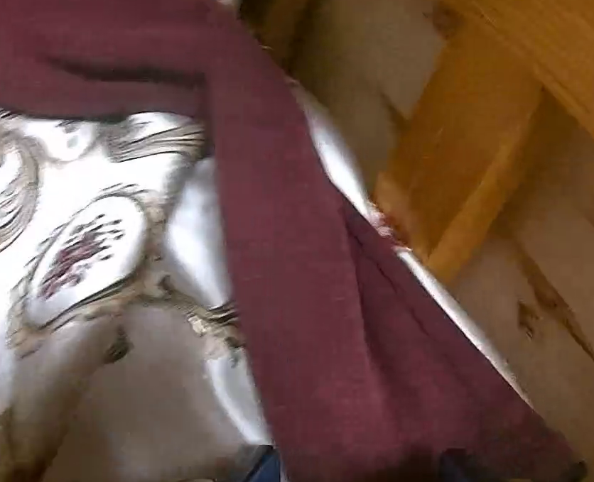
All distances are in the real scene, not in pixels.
Checking: how far is the point at column 257, row 248 from the point at column 222, row 17? Approximately 12.2 centimetres
How far would I have to move to get from the point at column 336, row 305 to the point at column 9, row 82 in a straight line? Approximately 18.9 centimetres
is the point at column 9, row 82 more distant from the lens than the point at column 11, row 226 Yep
Does the point at column 336, row 305 fall at a range of less than 30 centimetres from the camera? Yep
Distance of the point at column 222, row 17 from the lens? Approximately 21.7 centimetres
What distance is the point at column 242, row 211 from the camera at? Approximately 15.9 centimetres
What's the spatial distance between the point at column 11, row 226 and the point at column 233, row 133? Approximately 8.7 centimetres
